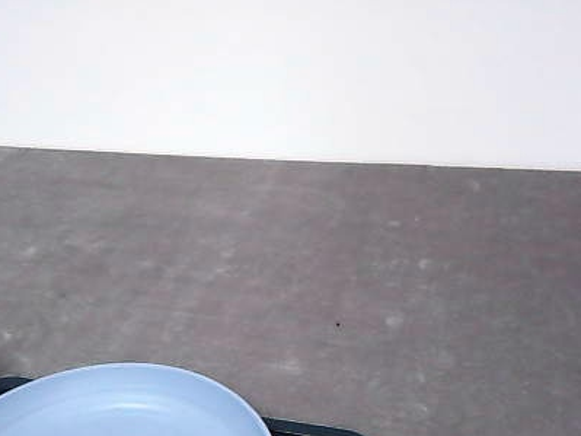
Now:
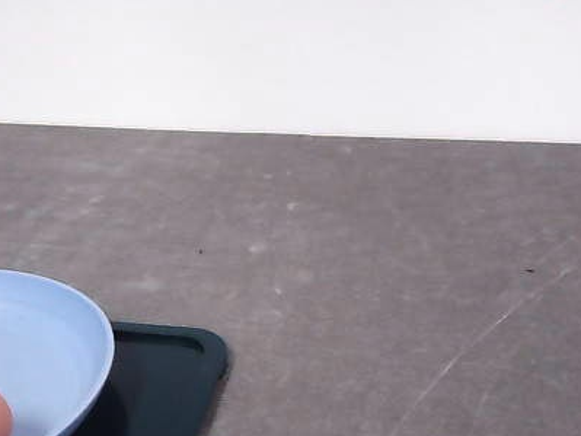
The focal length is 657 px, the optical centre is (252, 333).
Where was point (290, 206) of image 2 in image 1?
[422, 264]
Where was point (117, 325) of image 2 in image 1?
[272, 426]
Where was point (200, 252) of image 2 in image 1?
[337, 326]
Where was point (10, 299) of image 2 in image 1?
[173, 396]
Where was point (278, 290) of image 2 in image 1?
[422, 378]
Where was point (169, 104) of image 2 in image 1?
[289, 135]
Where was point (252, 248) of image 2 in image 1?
[389, 321]
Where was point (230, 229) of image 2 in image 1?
[364, 295]
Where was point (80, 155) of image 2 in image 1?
[206, 195]
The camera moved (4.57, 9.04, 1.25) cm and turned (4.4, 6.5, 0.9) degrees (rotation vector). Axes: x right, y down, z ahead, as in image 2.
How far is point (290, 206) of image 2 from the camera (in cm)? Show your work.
Match in image 1: (422, 264)
Lens distortion: small
With the camera's turn undone = (422, 264) rotated by (-4.4, -6.5, -0.9) degrees = (343, 314)
Shift in y = 314 - 206 = 108 px
Pixels from centre = 314 - 333 = -19 px
Depth = (focal length * move down - pixels from centre * move ahead) / shift = (657 * 9.04 - (-19) * 1.25) / 108 = (5939.28 - (-23.75)) / 108 = 5963.03 / 108 = 55.2 cm
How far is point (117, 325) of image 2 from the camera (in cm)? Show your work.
Match in image 1: (272, 426)
Lens distortion: small
With the camera's turn undone = (272, 426) rotated by (-4.4, -6.5, -0.9) degrees = (199, 479)
Shift in y = 479 - 325 = 154 px
Pixels from centre = 479 - 333 = 146 px
Depth = (focal length * move down - pixels from centre * move ahead) / shift = (657 * 9.04 - 146 * 1.25) / 154 = (5939.28 - 182.5) / 154 = 5756.78 / 154 = 37.4 cm
